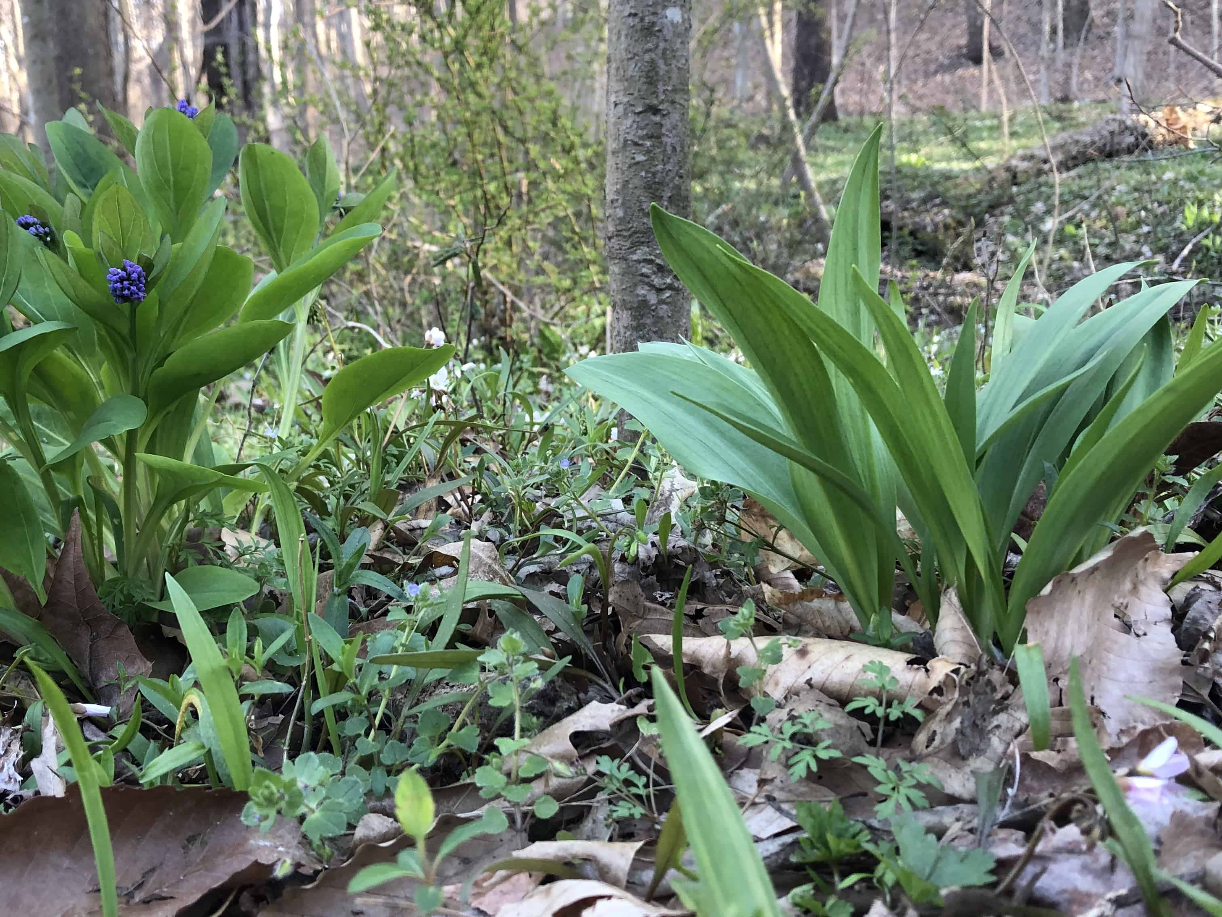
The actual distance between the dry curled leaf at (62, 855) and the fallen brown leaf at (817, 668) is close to 10.3 inches.
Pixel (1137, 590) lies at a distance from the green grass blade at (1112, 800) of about 5.8 inches.
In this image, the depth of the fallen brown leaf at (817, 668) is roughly 16.5 inches.
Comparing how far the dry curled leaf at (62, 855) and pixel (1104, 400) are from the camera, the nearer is the dry curled leaf at (62, 855).
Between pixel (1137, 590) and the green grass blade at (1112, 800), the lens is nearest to the green grass blade at (1112, 800).
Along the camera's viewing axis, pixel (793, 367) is 16.0 inches out.
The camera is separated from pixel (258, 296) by 18.5 inches.
